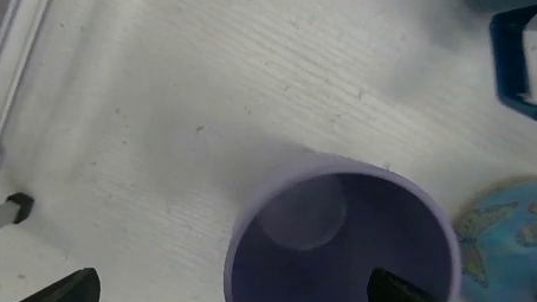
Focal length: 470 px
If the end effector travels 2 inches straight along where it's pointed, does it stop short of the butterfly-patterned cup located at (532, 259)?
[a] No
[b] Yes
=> a
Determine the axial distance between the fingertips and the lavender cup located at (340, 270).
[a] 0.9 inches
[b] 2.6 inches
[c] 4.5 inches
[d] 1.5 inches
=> d
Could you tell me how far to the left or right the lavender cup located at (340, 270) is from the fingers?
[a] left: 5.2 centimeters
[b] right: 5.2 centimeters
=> b
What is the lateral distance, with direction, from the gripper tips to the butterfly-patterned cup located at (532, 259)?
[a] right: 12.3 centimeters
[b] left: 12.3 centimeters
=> a
